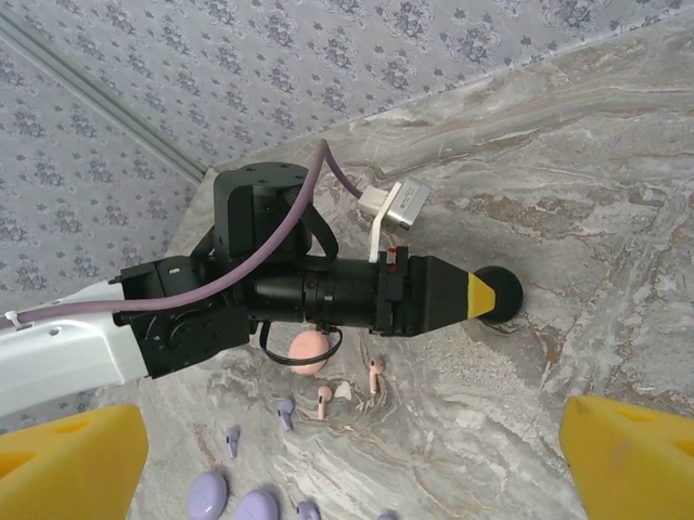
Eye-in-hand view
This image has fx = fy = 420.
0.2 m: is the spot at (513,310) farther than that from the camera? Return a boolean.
true
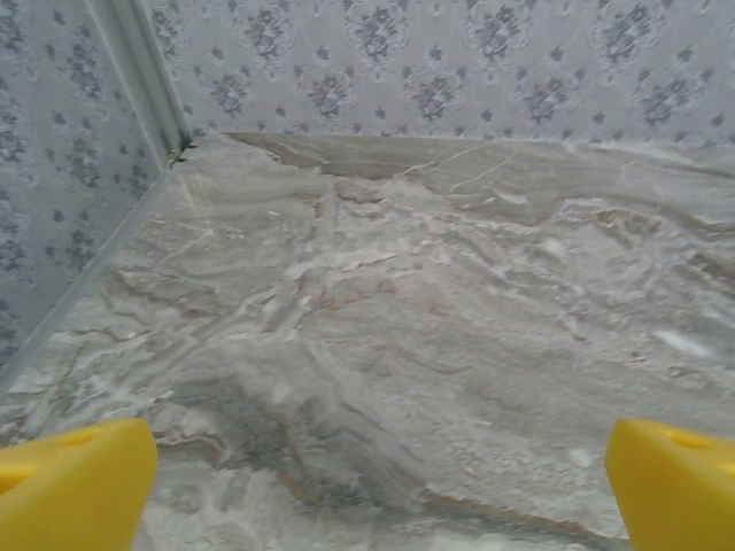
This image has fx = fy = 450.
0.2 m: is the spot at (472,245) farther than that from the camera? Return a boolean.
true
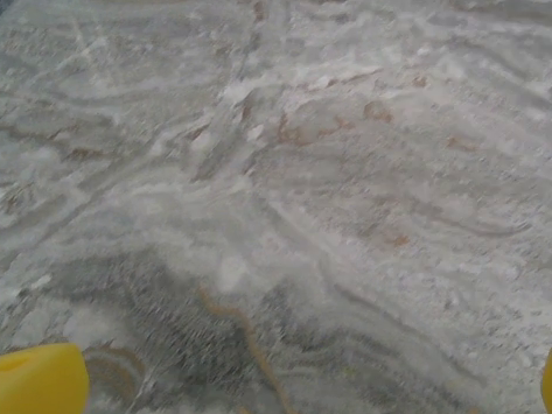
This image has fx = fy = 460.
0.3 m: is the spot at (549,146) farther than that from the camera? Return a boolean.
false
